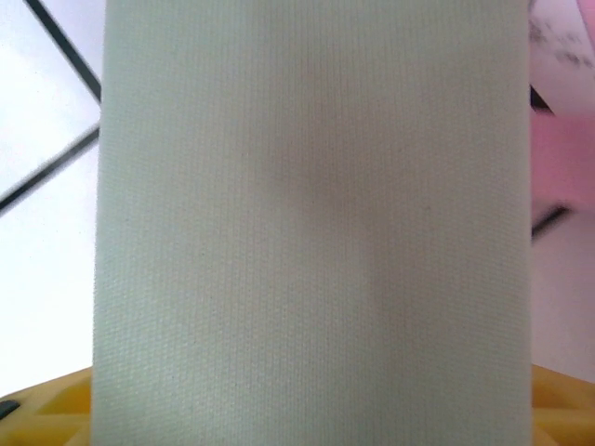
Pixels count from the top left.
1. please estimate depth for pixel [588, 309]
101 mm
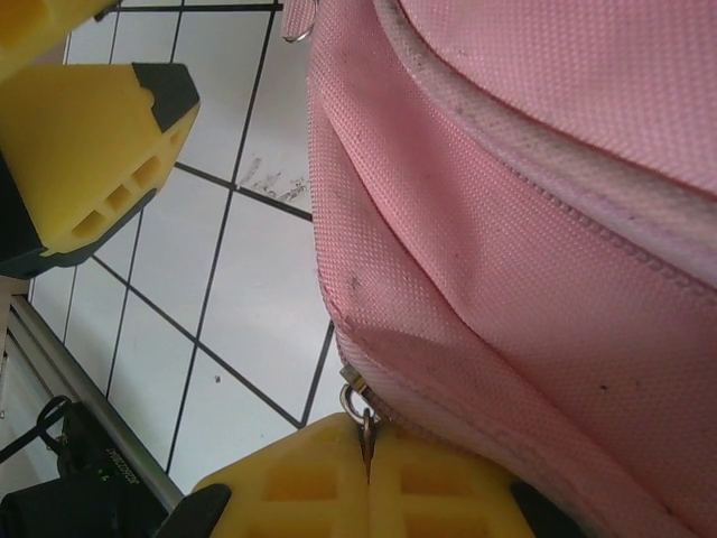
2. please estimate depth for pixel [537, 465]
67 mm
